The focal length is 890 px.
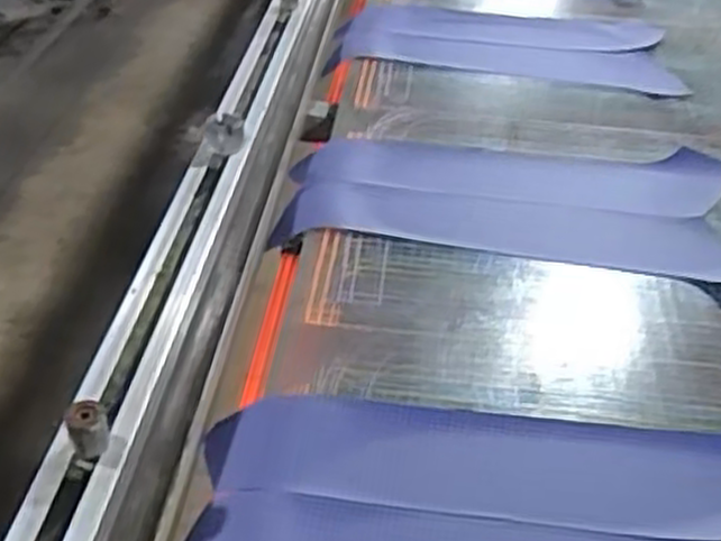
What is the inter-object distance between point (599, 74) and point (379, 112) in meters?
0.33

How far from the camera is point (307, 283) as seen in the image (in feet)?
2.59

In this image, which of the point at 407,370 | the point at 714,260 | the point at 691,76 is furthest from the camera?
the point at 691,76

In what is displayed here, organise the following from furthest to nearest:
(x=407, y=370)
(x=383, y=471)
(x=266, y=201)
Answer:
(x=266, y=201) > (x=407, y=370) > (x=383, y=471)

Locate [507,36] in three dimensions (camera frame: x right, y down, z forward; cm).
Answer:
(20.7, -33.1, 126.5)

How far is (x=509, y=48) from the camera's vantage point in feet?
4.03

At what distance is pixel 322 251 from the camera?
82.8cm

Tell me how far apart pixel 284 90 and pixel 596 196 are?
1.279ft

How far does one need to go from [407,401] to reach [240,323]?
170mm

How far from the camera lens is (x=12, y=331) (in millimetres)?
1889

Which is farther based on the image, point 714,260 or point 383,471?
point 714,260

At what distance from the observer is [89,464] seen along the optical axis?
0.58 metres

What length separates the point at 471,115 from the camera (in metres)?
1.05

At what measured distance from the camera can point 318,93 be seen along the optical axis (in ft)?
3.88

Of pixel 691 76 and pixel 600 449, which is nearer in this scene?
pixel 600 449

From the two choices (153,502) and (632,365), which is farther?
(632,365)

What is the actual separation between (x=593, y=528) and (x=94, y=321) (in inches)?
57.13

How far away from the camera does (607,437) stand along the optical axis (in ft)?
2.15

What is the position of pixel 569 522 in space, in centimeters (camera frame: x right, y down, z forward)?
(13.9, 16.7, 59.1)

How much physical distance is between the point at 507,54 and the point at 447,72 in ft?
0.34

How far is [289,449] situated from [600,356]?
0.27 meters

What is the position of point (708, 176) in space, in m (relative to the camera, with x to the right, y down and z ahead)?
(0.371, -0.100, 0.957)

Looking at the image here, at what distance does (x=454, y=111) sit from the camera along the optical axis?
106.3 cm
